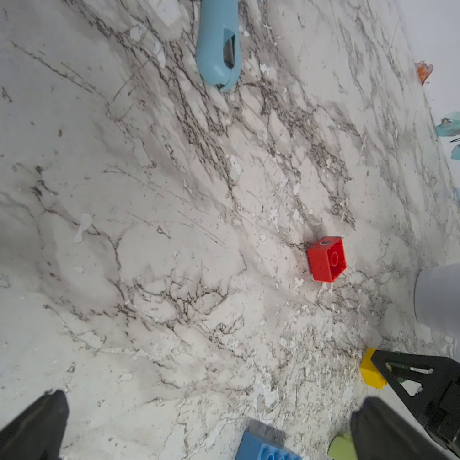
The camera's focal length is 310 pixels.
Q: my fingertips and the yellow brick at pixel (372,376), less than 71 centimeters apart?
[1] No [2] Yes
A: [2] Yes
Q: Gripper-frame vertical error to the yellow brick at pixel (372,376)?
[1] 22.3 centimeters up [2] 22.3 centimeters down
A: [2] 22.3 centimeters down
